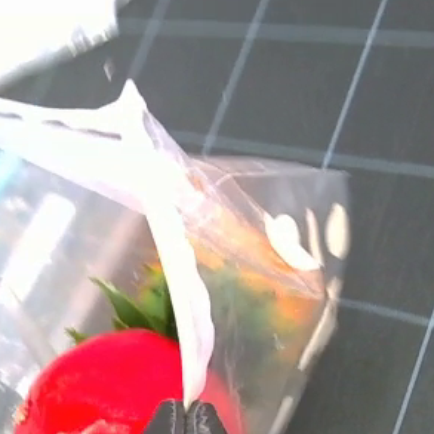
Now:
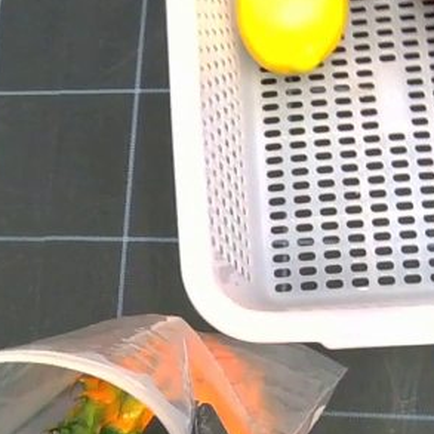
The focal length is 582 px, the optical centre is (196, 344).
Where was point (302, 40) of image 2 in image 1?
out of view
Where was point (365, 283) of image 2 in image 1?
out of view
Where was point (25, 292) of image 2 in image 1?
[370, 211]
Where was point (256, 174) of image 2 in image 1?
out of view
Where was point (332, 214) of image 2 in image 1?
out of view
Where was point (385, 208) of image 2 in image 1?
out of view
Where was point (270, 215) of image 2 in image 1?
out of view
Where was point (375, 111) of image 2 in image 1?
out of view
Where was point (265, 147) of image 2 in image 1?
out of view
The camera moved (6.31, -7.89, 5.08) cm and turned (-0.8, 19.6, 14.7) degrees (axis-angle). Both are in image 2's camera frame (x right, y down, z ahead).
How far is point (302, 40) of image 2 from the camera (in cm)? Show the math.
Same point in image 1: out of view, so can't triangulate
Depth ≈ 33.4 cm
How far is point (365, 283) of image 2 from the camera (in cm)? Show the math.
Same point in image 1: out of view, so can't triangulate
Depth ≈ 36.0 cm
